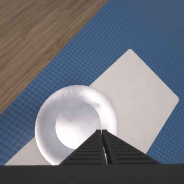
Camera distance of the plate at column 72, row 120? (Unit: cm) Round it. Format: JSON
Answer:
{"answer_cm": 34}
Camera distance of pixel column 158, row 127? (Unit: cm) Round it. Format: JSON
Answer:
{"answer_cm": 41}
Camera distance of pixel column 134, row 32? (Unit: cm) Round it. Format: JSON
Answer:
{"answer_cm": 50}
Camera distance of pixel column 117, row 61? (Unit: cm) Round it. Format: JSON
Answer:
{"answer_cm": 44}
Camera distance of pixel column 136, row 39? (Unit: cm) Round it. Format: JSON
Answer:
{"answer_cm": 49}
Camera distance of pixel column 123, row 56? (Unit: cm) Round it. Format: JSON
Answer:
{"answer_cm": 45}
